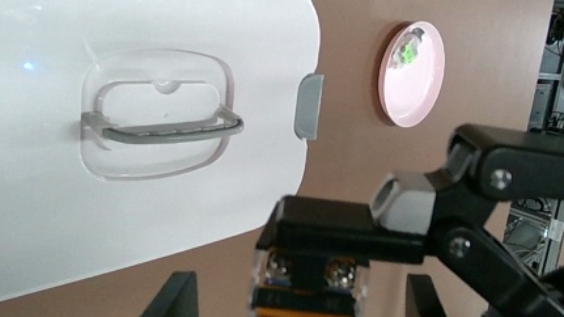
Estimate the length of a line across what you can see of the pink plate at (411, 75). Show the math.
True size ≈ 18.0 cm
Edge pixels: (404, 126), (418, 23)
Size in pixels = √((418 - 404)² + (126 - 23)²) = 104 px
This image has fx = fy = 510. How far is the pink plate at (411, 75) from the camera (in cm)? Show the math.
Depth = focal length · true size / size in pixels = 510 · 18.0 / 104 = 88.3 cm
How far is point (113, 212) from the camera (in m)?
0.367
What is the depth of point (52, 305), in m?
0.505
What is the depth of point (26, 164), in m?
0.314
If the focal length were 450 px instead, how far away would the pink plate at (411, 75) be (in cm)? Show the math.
Depth = focal length · true size / size in pixels = 450 · 18.0 / 104 = 77.9 cm
